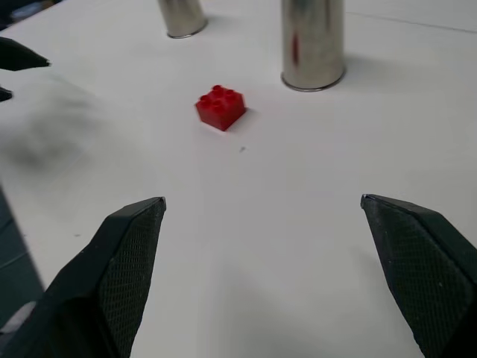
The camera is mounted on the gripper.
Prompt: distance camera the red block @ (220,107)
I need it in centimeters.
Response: 24.3 cm

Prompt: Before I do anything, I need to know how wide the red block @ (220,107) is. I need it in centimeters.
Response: 3.9 cm

